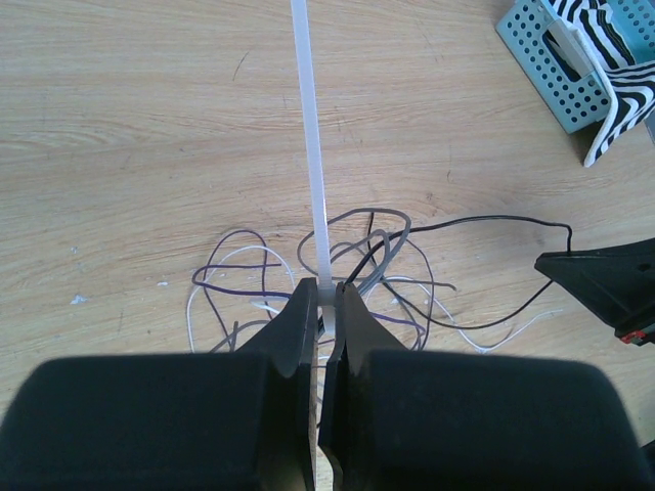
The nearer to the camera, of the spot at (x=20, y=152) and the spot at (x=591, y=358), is the spot at (x=20, y=152).
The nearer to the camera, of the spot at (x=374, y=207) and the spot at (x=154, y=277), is the spot at (x=154, y=277).
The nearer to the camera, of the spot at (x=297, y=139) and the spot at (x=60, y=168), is the spot at (x=60, y=168).
